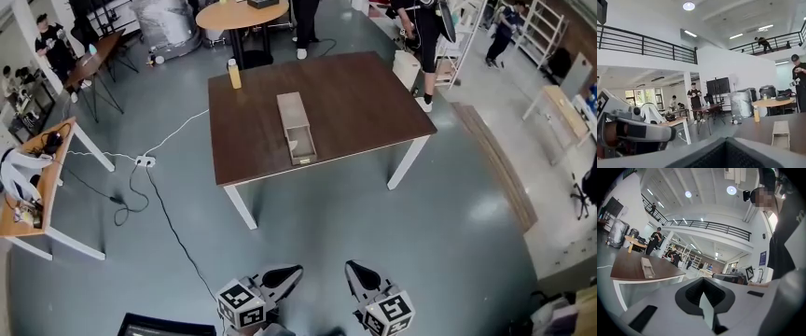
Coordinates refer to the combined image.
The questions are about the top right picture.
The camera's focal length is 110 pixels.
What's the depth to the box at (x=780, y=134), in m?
0.569 m from the camera.

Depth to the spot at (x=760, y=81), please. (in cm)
The depth is 391.0 cm.

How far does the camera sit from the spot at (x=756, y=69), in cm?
Looks like 405.2 cm.

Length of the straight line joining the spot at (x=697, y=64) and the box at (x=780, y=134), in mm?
~5544 mm

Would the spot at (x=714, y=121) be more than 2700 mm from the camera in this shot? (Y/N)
Y

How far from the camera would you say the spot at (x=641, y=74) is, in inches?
212.5 in, roughly.

